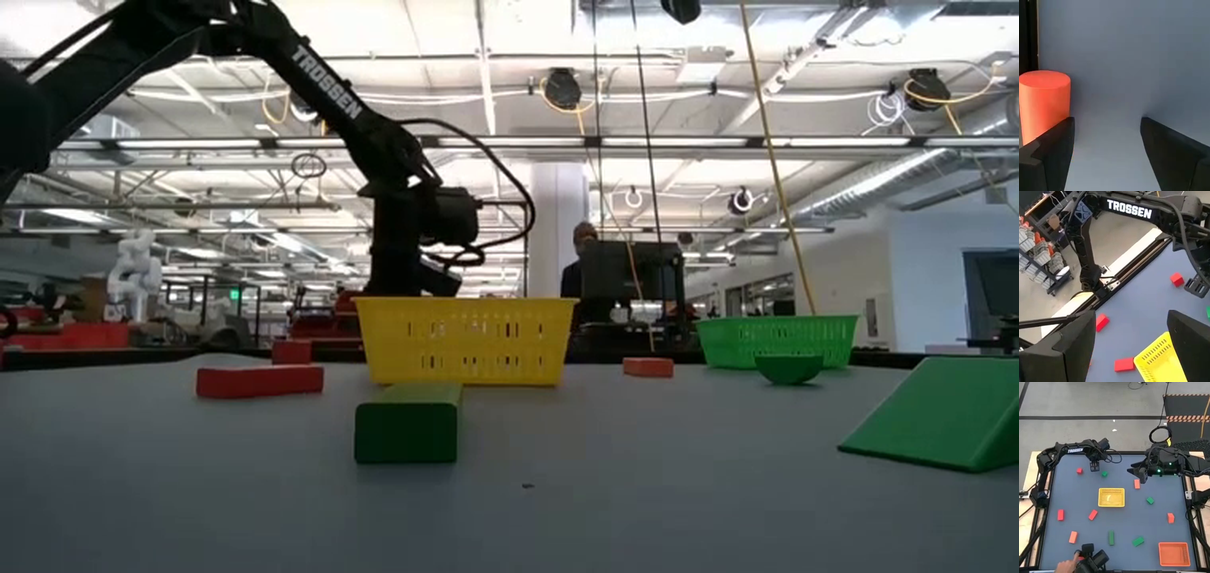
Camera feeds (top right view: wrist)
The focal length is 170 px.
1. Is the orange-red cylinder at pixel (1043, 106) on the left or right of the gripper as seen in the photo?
Left
